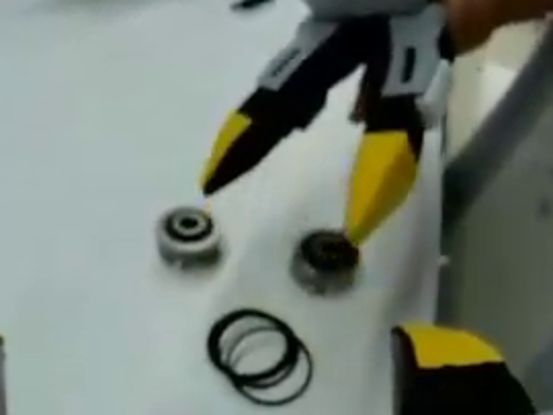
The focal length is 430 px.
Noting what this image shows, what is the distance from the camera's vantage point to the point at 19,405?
173 mm

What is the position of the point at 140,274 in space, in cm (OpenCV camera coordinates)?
(-8.0, 4.2, 25.2)

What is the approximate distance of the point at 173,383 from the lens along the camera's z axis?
0.20m

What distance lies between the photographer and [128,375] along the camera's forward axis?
0.20 m

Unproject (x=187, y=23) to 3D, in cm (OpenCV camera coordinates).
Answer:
(-13.6, -29.1, 63.5)

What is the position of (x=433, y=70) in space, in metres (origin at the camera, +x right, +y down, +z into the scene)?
(0.077, -0.061, 0.191)

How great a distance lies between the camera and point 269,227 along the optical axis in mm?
297

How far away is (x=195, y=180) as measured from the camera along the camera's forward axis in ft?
1.07

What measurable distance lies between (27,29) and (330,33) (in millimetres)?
606

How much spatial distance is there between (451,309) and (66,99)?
0.42 m

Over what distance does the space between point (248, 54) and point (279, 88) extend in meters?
0.33

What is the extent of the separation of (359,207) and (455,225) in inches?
9.20

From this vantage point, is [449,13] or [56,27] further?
[56,27]

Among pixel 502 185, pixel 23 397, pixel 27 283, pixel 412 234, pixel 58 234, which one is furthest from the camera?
pixel 502 185

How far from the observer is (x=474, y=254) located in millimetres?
340

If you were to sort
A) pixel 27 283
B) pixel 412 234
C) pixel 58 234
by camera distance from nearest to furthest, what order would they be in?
pixel 27 283 < pixel 58 234 < pixel 412 234

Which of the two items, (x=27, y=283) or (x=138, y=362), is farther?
(x=27, y=283)

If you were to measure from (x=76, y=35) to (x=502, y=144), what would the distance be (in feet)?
1.94

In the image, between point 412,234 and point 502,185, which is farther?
point 502,185

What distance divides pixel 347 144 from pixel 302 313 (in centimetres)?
18.9

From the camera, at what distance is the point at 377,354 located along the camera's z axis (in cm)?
22.7

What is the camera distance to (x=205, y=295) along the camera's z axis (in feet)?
0.81

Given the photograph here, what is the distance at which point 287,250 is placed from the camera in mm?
282
